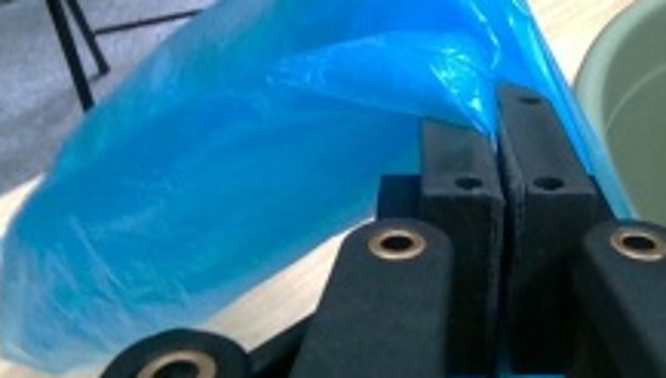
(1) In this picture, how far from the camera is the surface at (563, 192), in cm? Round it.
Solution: Roughly 8 cm.
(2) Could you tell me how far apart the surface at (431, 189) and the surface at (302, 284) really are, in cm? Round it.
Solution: Roughly 31 cm.
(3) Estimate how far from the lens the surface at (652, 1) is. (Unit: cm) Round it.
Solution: Roughly 20 cm.
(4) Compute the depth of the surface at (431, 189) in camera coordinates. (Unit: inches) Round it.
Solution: Roughly 3 in.
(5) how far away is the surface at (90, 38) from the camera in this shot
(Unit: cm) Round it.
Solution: Roughly 141 cm.
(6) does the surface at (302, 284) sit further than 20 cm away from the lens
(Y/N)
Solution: Y.
